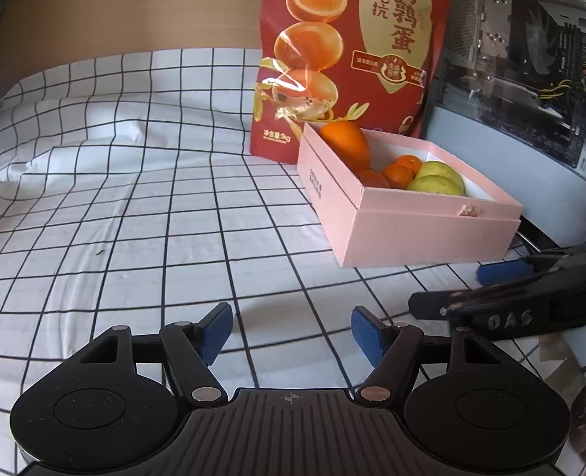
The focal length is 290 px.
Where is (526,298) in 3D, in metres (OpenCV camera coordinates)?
(0.105, 0.027, 0.095)

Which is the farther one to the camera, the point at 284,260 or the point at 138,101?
the point at 138,101

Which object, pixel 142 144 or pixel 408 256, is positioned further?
pixel 142 144

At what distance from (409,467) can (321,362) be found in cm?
11.7

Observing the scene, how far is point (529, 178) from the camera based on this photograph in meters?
0.252

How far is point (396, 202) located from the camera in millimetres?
188

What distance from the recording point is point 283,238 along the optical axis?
0.804 ft

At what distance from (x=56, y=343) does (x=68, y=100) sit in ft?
1.161

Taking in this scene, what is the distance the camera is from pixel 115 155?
12.10 inches

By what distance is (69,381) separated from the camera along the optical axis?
1.99 inches

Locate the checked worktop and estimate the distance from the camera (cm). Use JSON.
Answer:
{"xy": [137, 226], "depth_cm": 23.3}

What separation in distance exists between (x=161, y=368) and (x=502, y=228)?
0.990ft

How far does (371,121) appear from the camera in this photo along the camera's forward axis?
1.172ft

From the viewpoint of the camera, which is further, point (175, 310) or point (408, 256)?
point (408, 256)

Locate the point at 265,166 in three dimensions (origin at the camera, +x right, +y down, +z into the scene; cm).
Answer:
(-3.8, -9.6, 37.8)

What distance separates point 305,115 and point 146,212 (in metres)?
0.232

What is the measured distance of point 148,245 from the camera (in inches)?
8.42

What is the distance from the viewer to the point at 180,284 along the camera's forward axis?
18.5cm
